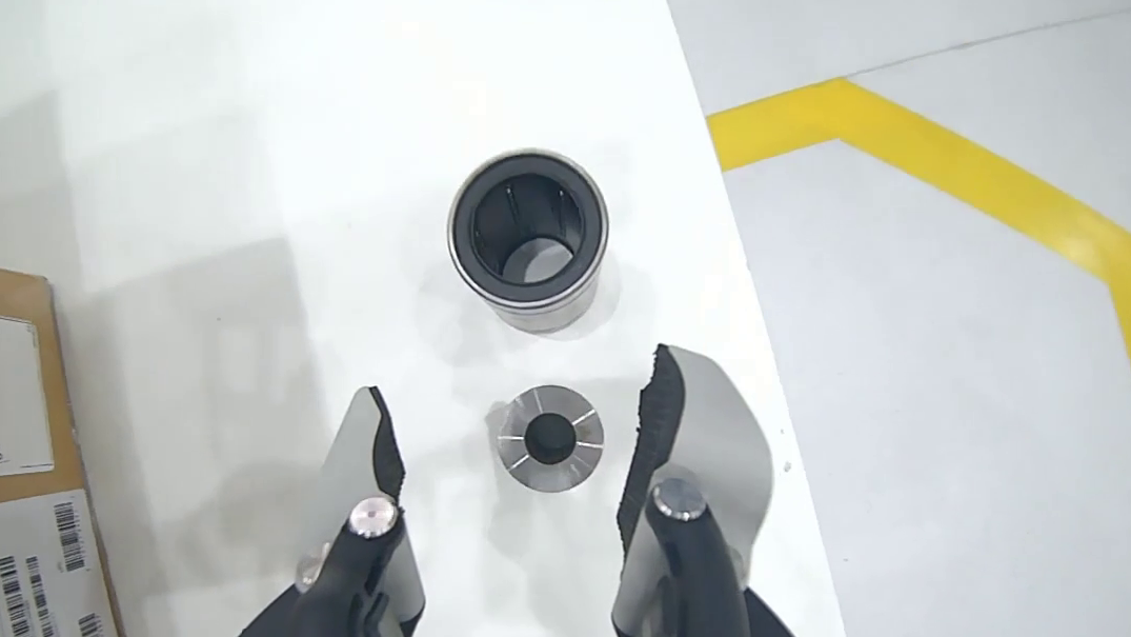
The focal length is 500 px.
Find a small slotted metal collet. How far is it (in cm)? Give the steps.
Pixel: (547, 438)
Edge pixels: (527, 486), (575, 391)
Apparent span = √((575 - 527)² + (486 - 391)²) = 106 px
Real span ≈ 3.7 cm
Depth = focal length × real span / apparent span = 500 × 3.7 / 106 = 17.5 cm
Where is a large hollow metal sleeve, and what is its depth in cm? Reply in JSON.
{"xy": [529, 239], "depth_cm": 21.3}
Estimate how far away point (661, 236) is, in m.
0.215
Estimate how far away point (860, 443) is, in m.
0.755
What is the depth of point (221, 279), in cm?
23.9
